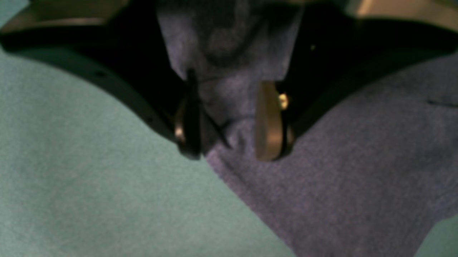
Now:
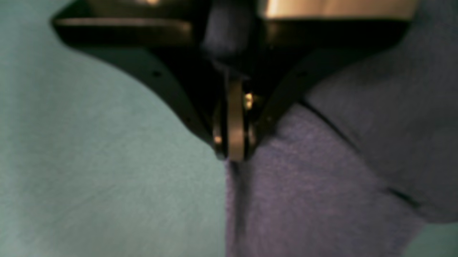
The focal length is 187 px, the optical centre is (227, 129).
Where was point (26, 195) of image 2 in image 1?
[17, 167]
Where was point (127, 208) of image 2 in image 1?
[134, 167]
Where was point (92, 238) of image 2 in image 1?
[98, 210]
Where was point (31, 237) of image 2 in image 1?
[26, 219]
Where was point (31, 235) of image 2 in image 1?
[26, 217]
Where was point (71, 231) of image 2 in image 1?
[72, 204]
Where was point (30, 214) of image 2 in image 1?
[23, 190]
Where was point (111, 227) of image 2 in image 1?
[119, 192]
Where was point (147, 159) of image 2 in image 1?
hidden
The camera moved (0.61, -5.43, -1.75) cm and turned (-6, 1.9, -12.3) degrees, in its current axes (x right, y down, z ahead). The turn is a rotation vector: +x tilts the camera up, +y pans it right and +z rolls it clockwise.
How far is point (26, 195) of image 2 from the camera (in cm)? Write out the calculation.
Same point in image 1: (17, 167)
Lens distortion: small
With the camera's turn undone = (17, 167) rotated by (6, -1.9, 12.3) degrees = (2, 101)
Disparity in y = 101 - 195 = -94 px
Pixels from centre = 101 - 129 = -28 px
Depth = (focal length * move down - pixels from centre * move ahead) / disparity = (187 * (-5.43) - (-28) * (-1.75)) / (-94) = (-1015.41 - 49) / (-94) = -1064.41 / (-94) = 11.3 cm
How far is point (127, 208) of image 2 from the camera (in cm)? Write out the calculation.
Same point in image 1: (134, 167)
Lens distortion: small
With the camera's turn undone = (134, 167) rotated by (6, -1.9, 12.3) degrees = (123, 126)
Disparity in y = 126 - 208 = -82 px
Pixels from centre = 126 - 129 = -3 px
Depth = (focal length * move down - pixels from centre * move ahead) / disparity = (187 * (-5.43) - (-3) * (-1.75)) / (-82) = (-1015.41 - 5.25) / (-82) = -1020.66 / (-82) = 12.4 cm
